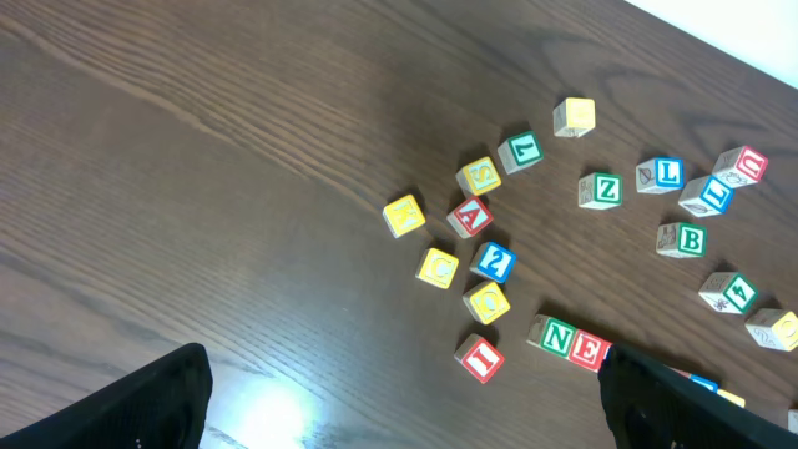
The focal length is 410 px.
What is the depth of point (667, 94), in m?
0.454
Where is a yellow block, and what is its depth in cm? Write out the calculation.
Pixel: (403, 213)
Edge pixels: (387, 223), (420, 207)
Apparent size = √((420 - 387)² + (223 - 207)²) = 37 px
Actual size ≈ 3.4 cm
Distance = focal length · actual size / apparent size = 410 · 3.4 / 37 = 37.7 cm
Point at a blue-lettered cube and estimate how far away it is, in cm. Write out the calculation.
Pixel: (494, 260)
Edge pixels: (476, 253), (510, 271)
Apparent size = √((510 - 476)² + (271 - 253)²) = 38 px
Actual size ≈ 3.6 cm
Distance = focal length · actual size / apparent size = 410 · 3.6 / 38 = 38.8 cm
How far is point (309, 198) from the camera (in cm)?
40.0
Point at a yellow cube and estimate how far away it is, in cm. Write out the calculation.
Pixel: (437, 272)
Edge pixels: (421, 261), (453, 275)
Apparent size = √((453 - 421)² + (275 - 261)²) = 35 px
Actual size ≈ 3.2 cm
Distance = focal length · actual size / apparent size = 410 · 3.2 / 35 = 37.5 cm
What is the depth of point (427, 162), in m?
0.416
